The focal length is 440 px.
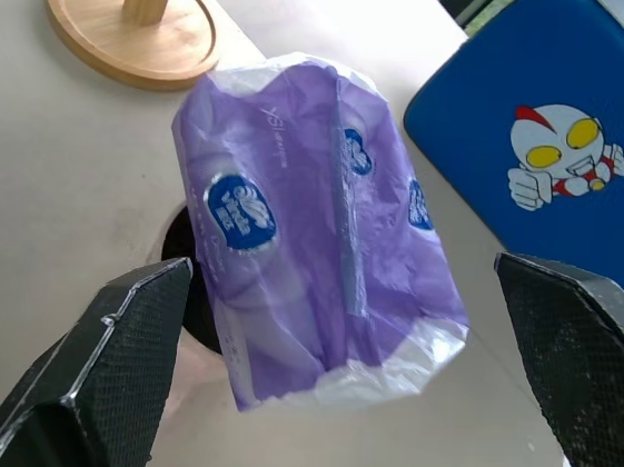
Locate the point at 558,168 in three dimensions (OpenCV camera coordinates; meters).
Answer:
(0.197, -0.052, 0.352)

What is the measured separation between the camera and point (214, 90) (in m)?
0.17

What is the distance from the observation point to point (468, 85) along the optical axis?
355 mm

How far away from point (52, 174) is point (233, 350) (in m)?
0.18

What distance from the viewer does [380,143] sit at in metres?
0.18

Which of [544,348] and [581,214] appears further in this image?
[581,214]

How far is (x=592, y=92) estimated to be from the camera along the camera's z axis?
1.013 ft

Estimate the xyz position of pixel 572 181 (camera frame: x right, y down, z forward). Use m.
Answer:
(0.207, -0.041, 0.352)

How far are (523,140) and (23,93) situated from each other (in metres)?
0.36

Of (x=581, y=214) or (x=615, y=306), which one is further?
(x=581, y=214)

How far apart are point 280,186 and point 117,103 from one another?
0.18 meters

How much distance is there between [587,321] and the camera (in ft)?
0.23

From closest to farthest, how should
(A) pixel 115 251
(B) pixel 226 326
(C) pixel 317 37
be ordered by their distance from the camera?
(B) pixel 226 326
(A) pixel 115 251
(C) pixel 317 37

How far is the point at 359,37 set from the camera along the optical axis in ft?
1.50

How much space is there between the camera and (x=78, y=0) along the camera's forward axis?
28.9cm

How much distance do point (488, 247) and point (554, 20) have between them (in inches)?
8.13

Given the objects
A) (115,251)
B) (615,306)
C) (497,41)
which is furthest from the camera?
(497,41)

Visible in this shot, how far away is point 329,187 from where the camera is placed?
0.16 meters

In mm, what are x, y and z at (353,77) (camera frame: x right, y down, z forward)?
(17, -65, 180)

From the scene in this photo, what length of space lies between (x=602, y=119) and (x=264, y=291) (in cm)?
30.1

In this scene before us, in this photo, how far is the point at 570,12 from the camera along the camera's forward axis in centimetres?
29.2

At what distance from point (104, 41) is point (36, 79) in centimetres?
5.2

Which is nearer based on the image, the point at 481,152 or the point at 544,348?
the point at 544,348
